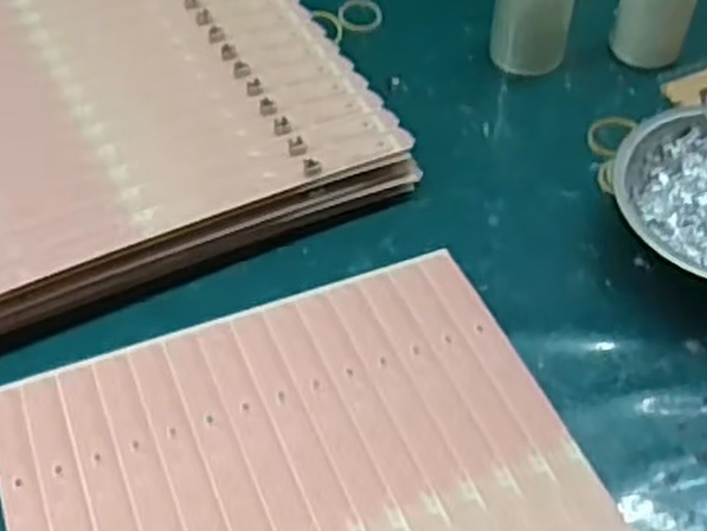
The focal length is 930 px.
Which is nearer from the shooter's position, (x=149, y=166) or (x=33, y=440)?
(x=33, y=440)

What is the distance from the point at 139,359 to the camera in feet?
1.479

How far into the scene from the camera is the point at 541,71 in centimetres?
59.1

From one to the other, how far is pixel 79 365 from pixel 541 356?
22.4 cm

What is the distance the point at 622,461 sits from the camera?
1.365ft

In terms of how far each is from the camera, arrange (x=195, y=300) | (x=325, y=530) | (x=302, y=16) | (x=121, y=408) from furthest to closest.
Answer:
(x=302, y=16), (x=195, y=300), (x=121, y=408), (x=325, y=530)

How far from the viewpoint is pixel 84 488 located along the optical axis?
400 millimetres

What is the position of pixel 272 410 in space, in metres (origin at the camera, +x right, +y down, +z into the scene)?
(-0.037, 0.067, 0.425)

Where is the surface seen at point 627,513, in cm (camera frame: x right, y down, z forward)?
(12.0, 10.9, 39.6)

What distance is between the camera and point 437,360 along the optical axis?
44.2 centimetres

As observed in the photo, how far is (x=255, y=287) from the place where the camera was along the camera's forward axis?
485mm

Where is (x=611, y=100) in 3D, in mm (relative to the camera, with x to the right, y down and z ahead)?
(158, -99, 577)

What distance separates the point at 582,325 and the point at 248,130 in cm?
20.1

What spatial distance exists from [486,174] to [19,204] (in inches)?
9.76

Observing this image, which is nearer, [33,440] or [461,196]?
[33,440]

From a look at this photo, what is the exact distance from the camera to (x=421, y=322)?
18.12 inches

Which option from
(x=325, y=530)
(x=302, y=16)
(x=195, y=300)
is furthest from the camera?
(x=302, y=16)

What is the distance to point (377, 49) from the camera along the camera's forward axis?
603mm

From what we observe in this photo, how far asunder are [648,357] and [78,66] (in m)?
0.344

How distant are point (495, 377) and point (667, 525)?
101mm

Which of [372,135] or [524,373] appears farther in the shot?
[372,135]

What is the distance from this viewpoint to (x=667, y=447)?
42.1cm

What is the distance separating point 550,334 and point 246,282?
0.158m
